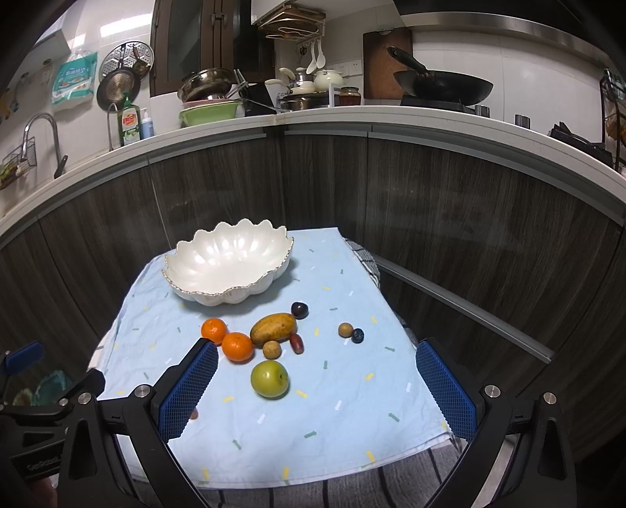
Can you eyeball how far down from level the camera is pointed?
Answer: 31°
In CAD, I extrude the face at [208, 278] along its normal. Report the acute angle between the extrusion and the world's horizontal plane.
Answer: 87°
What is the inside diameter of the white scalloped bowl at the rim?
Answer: 11 in
